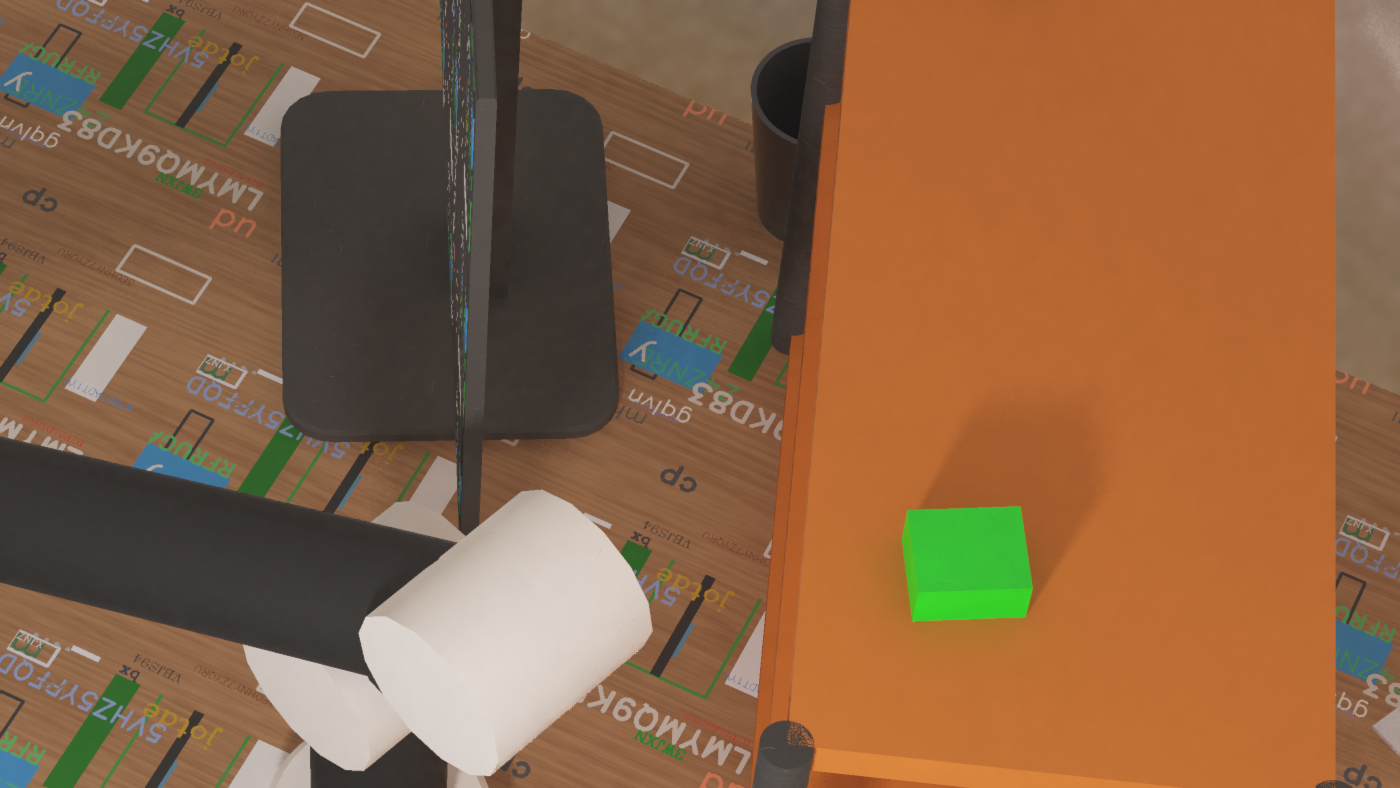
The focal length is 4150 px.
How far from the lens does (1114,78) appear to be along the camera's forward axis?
1740mm

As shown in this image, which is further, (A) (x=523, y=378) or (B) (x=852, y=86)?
(A) (x=523, y=378)

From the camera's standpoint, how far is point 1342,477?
2.11 m

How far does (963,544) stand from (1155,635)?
3.23 inches

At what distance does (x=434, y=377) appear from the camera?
2.10 m

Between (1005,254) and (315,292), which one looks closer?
(1005,254)

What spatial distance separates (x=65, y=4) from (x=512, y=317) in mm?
318

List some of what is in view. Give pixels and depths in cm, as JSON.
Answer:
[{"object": "monitor", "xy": [397, 257], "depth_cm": 214.1}]

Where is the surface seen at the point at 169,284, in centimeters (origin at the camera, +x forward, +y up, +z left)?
(213.4, 5.6, 27.3)

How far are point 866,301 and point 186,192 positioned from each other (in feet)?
1.99

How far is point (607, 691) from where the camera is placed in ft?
6.61

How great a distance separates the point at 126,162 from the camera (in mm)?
2176

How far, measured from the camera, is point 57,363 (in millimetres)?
2102

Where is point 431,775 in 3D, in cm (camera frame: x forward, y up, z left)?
(186.1, -17.1, 12.0)

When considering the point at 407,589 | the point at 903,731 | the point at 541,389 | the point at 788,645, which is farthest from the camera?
the point at 541,389

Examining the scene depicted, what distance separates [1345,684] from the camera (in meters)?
2.04

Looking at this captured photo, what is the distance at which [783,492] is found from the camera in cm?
206.6

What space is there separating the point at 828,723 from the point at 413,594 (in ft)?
0.66
